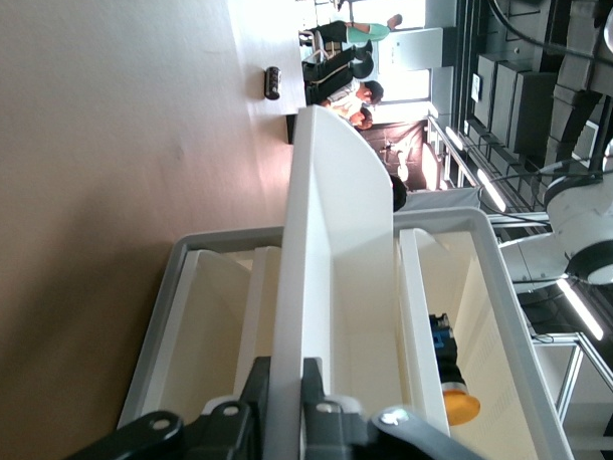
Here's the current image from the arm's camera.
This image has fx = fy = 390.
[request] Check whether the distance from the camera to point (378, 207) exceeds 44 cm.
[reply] No.
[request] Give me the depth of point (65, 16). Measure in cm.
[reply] 25.1
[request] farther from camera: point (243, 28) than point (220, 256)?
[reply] Yes.
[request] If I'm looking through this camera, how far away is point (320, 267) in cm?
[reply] 28.0
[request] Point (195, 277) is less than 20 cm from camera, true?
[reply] No.
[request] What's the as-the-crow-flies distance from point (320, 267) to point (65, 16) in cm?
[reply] 23.4
